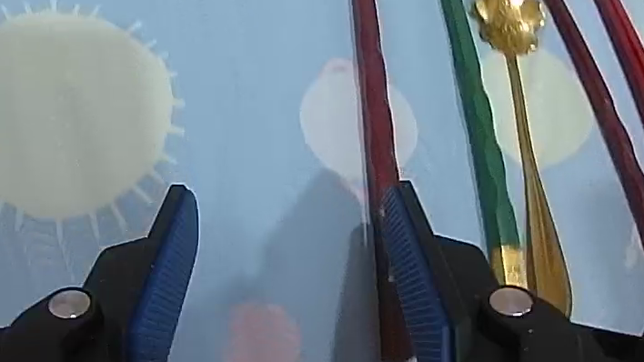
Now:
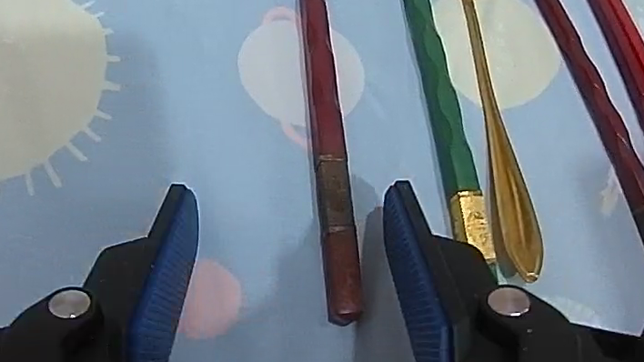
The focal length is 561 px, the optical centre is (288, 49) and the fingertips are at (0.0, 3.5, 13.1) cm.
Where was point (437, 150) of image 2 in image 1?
[483, 207]
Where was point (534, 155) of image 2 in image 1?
[567, 215]
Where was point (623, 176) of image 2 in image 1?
out of view
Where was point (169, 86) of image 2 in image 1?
[232, 133]
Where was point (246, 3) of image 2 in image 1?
[306, 53]
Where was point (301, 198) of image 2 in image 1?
[356, 247]
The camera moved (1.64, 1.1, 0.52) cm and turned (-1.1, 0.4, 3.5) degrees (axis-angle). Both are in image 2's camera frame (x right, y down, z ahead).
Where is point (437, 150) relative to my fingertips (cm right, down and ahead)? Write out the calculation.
Match in image 1: (483, 207)
Lens distortion: too large to triangulate
Estimated depth ~ 14.2 cm
Right of the camera ~ 3.9 cm
Down from the camera ~ 2.7 cm
From the fingertips = (right, down, depth) - fingertips = (3.9, 2.7, 14.2) - (0.0, 3.5, 13.1) = (3.9, -0.8, 1.1) cm
Between the fingers? maybe
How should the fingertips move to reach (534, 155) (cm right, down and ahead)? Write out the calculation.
Match in image 1: (567, 215)
Lens distortion: too large to triangulate
Estimated depth ~ 14.5 cm
Right of the camera ~ 6.9 cm
Down from the camera ~ 3.0 cm
From the fingertips = (right, down, depth) - fingertips = (6.9, 3.0, 14.5) - (0.0, 3.5, 13.1) = (6.9, -0.5, 1.4) cm
Between the fingers? no
